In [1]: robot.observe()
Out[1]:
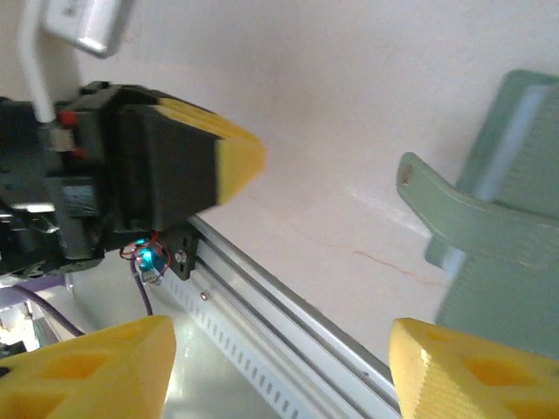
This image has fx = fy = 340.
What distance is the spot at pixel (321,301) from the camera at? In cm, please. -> Approx. 26.5 cm.
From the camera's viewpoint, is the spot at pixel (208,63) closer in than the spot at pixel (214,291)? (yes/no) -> Yes.
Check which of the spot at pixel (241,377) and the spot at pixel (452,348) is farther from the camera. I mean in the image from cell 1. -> The spot at pixel (241,377).
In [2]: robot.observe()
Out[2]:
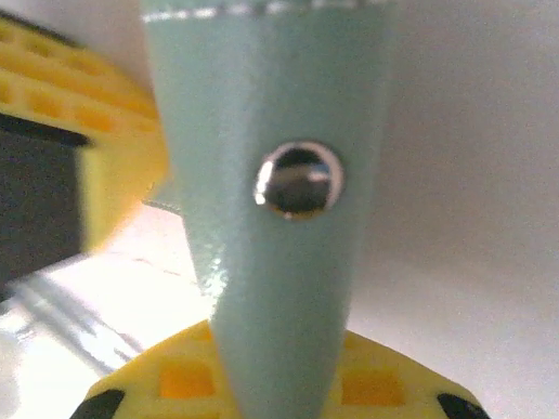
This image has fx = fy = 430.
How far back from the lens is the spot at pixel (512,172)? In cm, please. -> Approx. 8.4 cm.
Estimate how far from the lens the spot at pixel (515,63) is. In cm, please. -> Approx. 7.6 cm.
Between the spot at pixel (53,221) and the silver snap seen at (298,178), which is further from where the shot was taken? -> The spot at pixel (53,221).
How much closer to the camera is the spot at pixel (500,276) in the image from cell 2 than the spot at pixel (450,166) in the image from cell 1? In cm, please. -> 8.5 cm.
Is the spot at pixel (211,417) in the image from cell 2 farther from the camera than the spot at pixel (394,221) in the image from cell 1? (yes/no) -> No.
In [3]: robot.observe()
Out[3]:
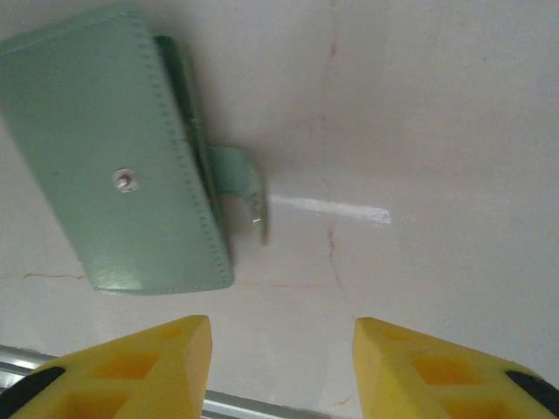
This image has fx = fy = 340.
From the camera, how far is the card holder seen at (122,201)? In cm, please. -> Approx. 12.7 cm.
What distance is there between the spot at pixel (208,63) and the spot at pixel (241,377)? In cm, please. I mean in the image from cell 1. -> Approx. 31.5 cm.
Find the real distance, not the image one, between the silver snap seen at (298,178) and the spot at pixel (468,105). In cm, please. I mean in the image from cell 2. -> Approx. 5.3 cm.
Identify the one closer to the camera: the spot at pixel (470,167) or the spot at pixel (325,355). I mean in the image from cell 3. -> The spot at pixel (470,167).
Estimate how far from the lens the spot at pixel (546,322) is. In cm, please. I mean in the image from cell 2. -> Approx. 9.5 cm.
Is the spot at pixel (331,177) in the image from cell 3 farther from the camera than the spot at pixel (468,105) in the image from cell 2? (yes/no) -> Yes.
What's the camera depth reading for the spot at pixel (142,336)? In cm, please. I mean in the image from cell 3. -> Approx. 7.7 cm.
